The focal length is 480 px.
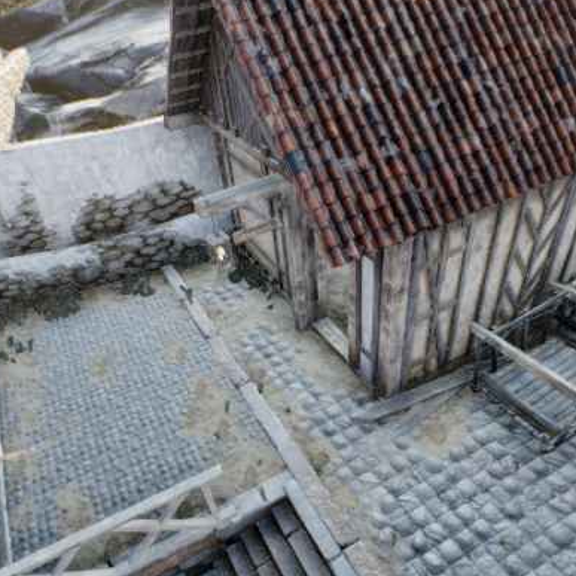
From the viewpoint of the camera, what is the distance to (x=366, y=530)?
18.6ft

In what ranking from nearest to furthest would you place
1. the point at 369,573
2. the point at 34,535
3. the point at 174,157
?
the point at 369,573, the point at 34,535, the point at 174,157

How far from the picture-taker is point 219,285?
10.3m

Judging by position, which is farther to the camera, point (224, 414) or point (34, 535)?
point (224, 414)

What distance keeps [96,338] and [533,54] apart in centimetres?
839

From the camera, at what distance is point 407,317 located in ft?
21.1

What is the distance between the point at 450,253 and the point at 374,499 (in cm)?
332

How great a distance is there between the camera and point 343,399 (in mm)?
7418

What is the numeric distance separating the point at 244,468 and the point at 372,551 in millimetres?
2058

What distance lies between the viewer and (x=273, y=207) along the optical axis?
8625mm

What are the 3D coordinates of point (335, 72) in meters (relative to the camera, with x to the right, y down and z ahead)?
(0.52, -2.38, 5.69)

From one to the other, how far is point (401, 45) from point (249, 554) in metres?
6.72

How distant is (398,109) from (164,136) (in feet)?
19.0

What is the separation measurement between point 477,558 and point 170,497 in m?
3.62

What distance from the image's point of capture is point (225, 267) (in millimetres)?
7076

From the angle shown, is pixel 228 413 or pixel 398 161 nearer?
pixel 398 161

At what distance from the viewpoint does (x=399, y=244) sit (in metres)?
5.67

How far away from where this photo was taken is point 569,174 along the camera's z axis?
656cm

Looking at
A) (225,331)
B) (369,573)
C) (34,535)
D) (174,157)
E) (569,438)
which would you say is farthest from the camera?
(174,157)

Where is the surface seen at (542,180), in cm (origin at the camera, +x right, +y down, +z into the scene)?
(312, -127, 617)

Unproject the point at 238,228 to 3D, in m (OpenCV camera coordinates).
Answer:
(-1.11, -1.26, 10.75)

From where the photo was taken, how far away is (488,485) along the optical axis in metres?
6.04

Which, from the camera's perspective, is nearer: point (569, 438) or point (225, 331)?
point (569, 438)
